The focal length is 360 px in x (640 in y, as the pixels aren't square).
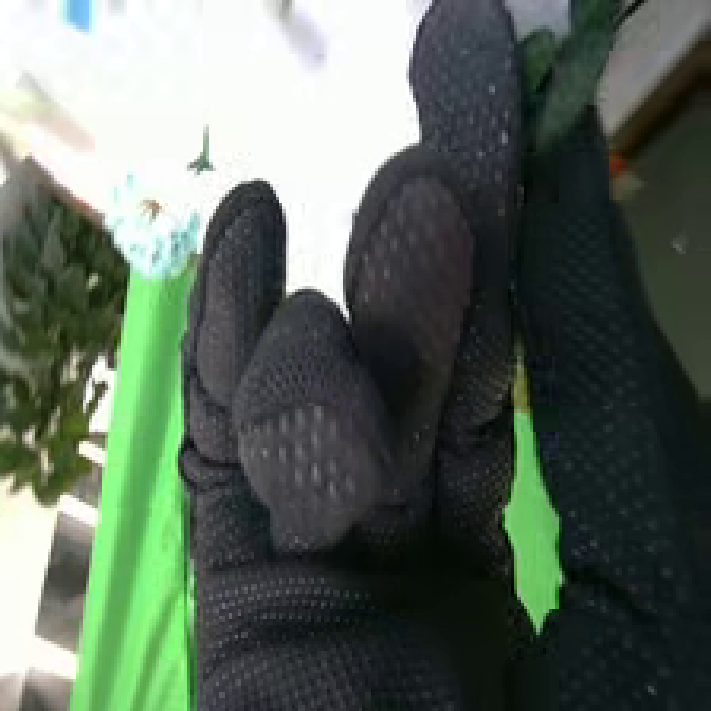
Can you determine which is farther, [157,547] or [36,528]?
[36,528]

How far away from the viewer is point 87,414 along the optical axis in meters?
2.46

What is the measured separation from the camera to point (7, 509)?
261.2cm

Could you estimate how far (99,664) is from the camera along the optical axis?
1.14m

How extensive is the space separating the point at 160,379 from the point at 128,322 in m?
0.15

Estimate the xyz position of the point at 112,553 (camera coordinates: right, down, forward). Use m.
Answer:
(-0.796, 0.365, 1.148)

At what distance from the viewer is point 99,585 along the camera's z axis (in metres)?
1.15

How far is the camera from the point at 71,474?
97.13 inches

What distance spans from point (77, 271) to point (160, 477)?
64.19 inches

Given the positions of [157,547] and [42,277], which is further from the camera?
[42,277]

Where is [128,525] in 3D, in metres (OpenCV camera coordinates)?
(-0.754, 0.317, 1.164)

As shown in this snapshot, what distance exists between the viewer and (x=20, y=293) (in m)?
2.21

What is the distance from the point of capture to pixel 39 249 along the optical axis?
223.2 centimetres

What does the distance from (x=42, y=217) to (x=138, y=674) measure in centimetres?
201.6

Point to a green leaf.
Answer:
(576, 77)

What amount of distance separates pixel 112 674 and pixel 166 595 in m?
0.24

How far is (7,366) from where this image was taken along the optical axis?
2300 millimetres

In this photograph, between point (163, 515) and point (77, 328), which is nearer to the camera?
point (163, 515)
